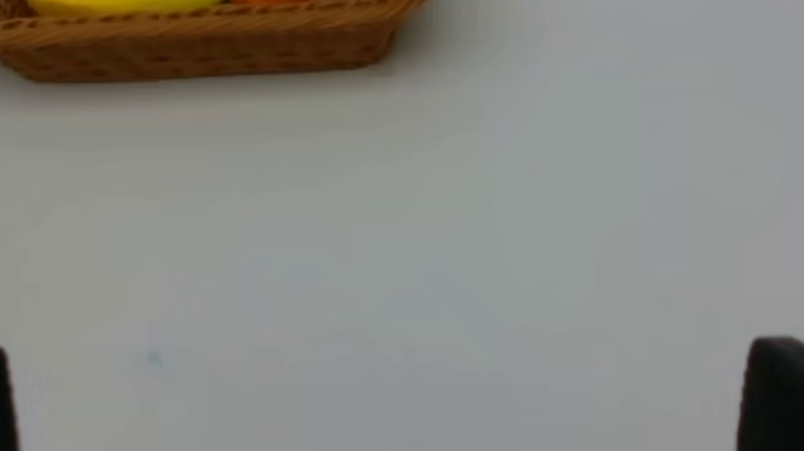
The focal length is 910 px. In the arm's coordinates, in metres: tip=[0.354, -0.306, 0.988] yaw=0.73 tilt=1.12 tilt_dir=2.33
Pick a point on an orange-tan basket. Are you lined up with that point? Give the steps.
Orange-tan basket: at (189, 52)
Going straight down, the gripper lands: below the picture
Error right in the picture ~ -0.114 m
Error up in the picture ~ 0.346 m
Picture right, in the arm's axes = (cos(yaw), sin(yaw)) = (cos(0.73), sin(0.73)) = (0.745, 0.667)
Picture up, in the arm's axes = (-sin(yaw), cos(yaw)) = (-0.667, 0.745)
Move = error right * picture right + error up * picture up = -0.114 * (0.745, 0.667) + 0.346 * (-0.667, 0.745) = (-0.316, 0.182) m
New position = tip + move = (0.354, -0.306) + (-0.316, 0.182) = (0.038, -0.124) m
Length of the move = sqrt((-0.316)**2 + 0.182**2) = 0.365 m
Lined up (within 0.02 m)? 0.365 >= 0.02, so no
